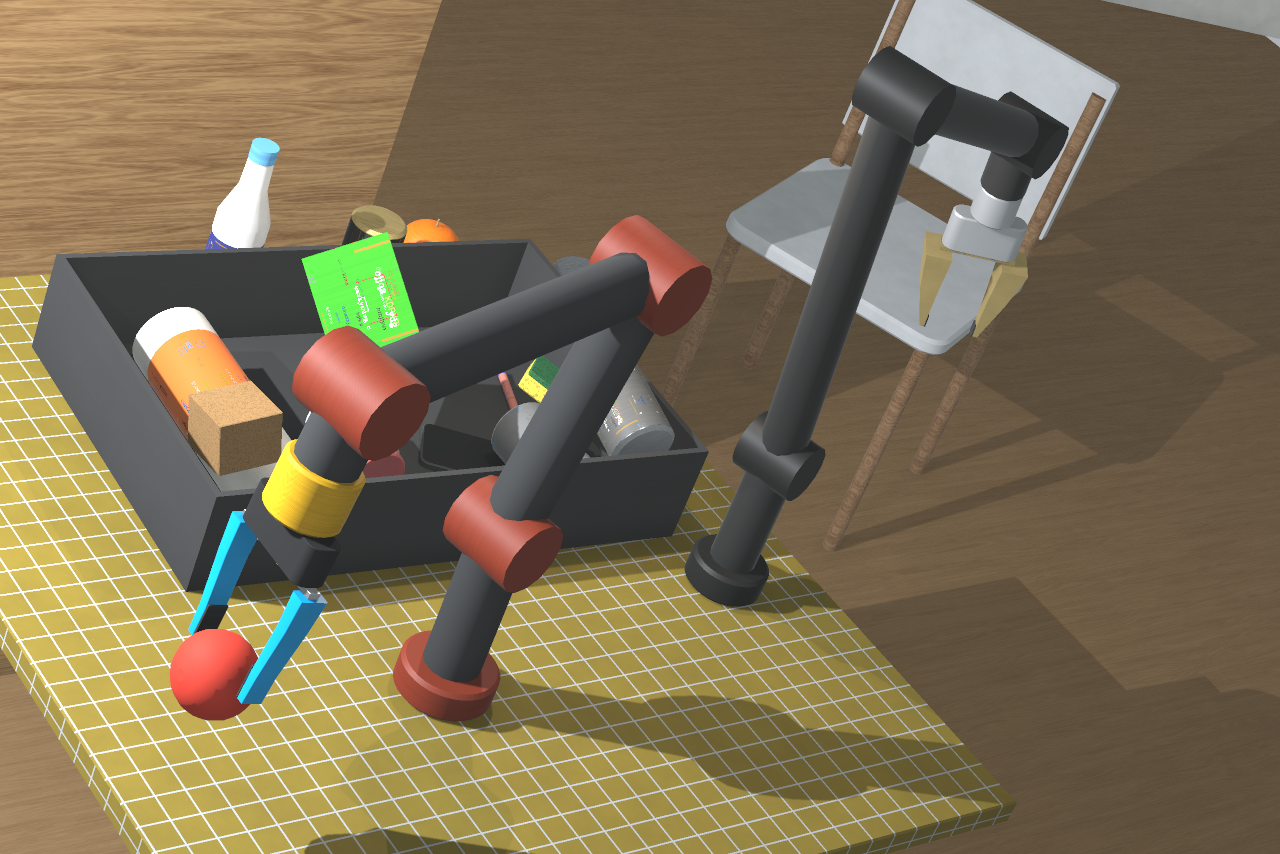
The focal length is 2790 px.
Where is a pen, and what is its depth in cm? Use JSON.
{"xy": [507, 390], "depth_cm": 318.6}
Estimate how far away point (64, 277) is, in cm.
288.9
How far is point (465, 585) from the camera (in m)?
2.64
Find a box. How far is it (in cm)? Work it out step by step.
Position in the image: (234, 428)
Edge pixels: (188, 438), (281, 418)
Span in the image = √((281 − 188)² + (438 − 418)²) = 95 px
True span ≈ 9.9 cm
Distance from the camera = focal length × true span / span in the image = 2790 × 9.9 / 95 = 290.7 cm
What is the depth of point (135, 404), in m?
2.78
